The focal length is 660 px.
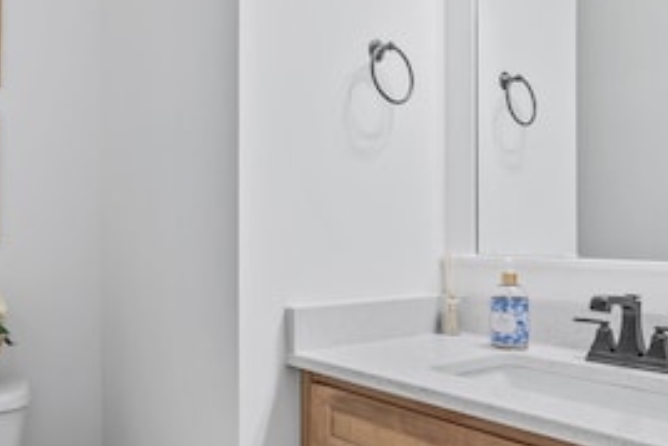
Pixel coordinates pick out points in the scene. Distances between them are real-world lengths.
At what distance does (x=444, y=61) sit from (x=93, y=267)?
116 centimetres

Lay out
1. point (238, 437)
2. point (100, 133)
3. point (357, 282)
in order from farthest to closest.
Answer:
point (100, 133)
point (357, 282)
point (238, 437)

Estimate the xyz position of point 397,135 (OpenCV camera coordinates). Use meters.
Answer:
(0.15, -0.22, 1.73)

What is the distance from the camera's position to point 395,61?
5.65ft

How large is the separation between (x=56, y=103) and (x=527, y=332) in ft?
4.57

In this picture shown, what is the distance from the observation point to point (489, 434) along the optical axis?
1.10 meters

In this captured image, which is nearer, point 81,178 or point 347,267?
point 347,267

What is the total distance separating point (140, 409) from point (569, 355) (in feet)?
3.46

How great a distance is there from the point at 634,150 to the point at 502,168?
1.00ft

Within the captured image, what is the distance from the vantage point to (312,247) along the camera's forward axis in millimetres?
1508

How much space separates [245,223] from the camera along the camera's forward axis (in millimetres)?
1369

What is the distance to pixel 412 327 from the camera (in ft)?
5.58

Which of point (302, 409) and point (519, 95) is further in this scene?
point (519, 95)

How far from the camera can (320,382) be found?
1401mm

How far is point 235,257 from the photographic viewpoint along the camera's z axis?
1366 mm

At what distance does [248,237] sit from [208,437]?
460 mm

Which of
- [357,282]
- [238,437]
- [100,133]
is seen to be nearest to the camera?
[238,437]

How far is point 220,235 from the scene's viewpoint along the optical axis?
141cm

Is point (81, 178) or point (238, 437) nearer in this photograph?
point (238, 437)

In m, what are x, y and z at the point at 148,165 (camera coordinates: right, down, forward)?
(-0.49, -0.15, 1.67)

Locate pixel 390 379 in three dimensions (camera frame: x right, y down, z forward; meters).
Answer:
(0.09, 0.28, 1.21)

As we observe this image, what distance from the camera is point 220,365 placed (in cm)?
140

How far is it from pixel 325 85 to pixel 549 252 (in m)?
0.69
